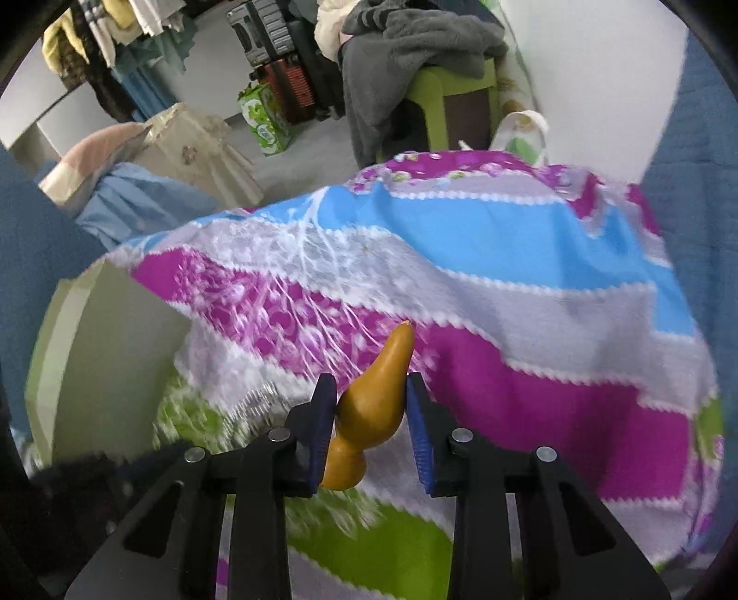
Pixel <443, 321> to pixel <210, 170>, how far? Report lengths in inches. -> About 29.7in.
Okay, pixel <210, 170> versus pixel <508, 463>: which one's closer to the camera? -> Pixel <508, 463> is closest.
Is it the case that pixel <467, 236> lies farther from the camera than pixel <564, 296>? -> Yes
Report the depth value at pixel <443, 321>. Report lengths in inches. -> Approximately 5.9in.
